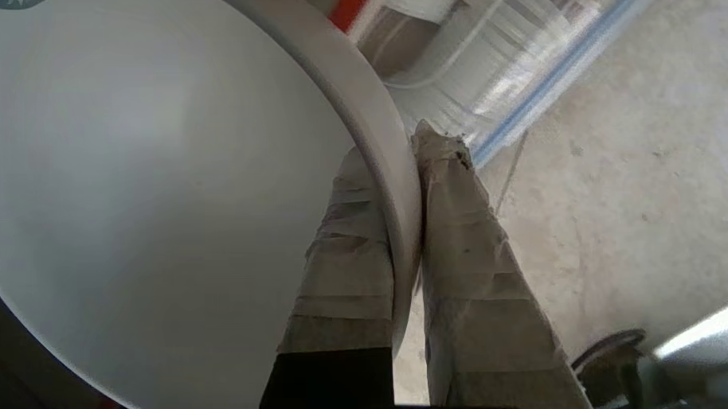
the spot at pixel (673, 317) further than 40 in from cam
No
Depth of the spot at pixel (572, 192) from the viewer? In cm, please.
About 66.0 cm
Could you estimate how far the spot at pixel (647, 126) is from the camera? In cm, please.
About 59.0 cm
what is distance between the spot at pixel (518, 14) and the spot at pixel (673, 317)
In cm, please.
About 51.8 cm
